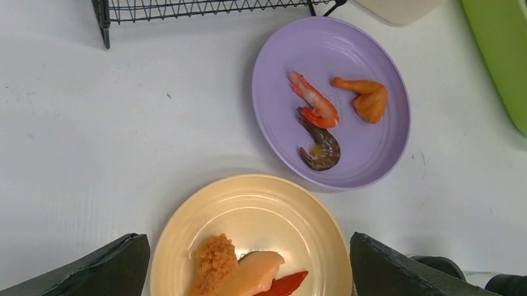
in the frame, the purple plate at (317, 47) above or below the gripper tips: Above.
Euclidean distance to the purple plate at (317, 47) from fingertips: 331 mm.
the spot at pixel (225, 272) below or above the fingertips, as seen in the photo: Below.
